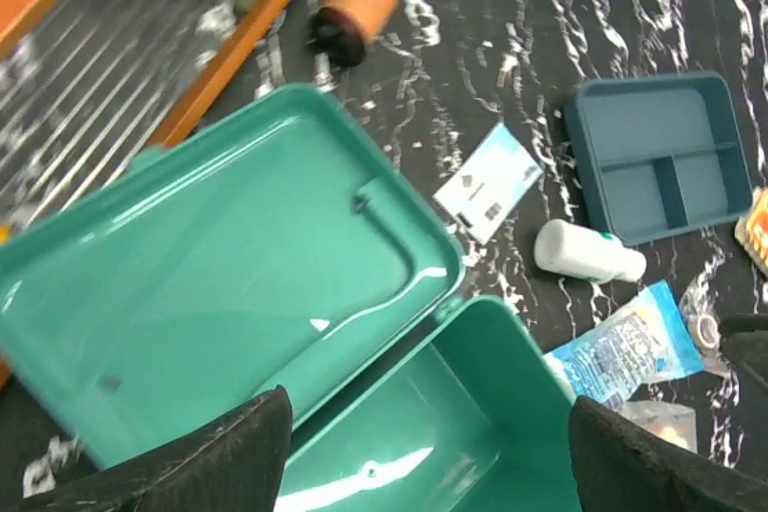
How wide does the white bottle at (570,249) measure? Answer in cm.
Answer: Approx. 4.1 cm.
Between the white bottle at (570,249) and the shallow teal tray at (266,256), what's closest to the camera?
Answer: The shallow teal tray.
